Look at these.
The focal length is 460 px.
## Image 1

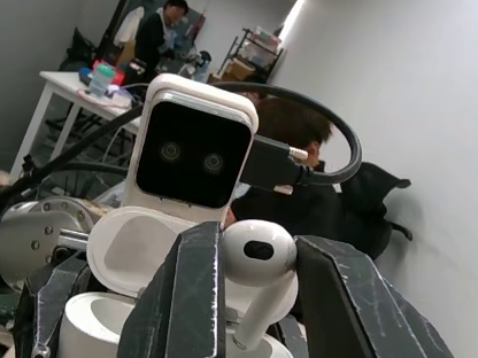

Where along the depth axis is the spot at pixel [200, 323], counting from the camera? 61 mm
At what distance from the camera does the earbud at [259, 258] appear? 98 mm
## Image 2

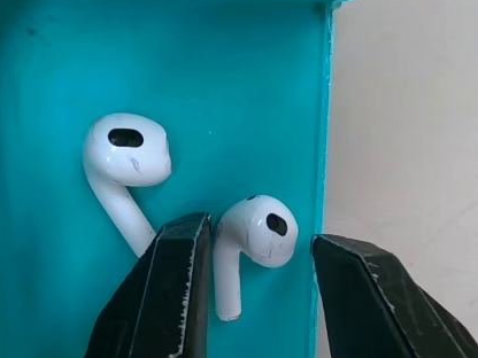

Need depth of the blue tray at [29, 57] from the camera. 88 mm
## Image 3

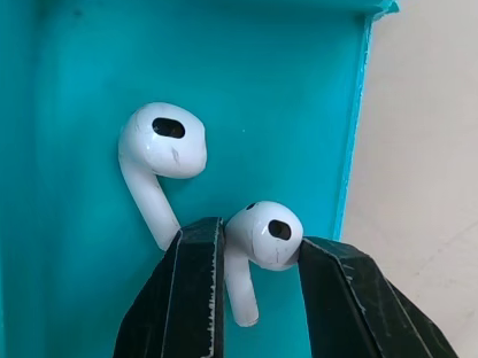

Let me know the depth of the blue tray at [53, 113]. 89 mm
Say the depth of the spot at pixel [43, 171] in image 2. 92 mm
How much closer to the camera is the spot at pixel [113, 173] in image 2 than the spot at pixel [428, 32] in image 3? 20 mm
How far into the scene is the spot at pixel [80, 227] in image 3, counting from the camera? 95 mm
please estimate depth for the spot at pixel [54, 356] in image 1 104 mm
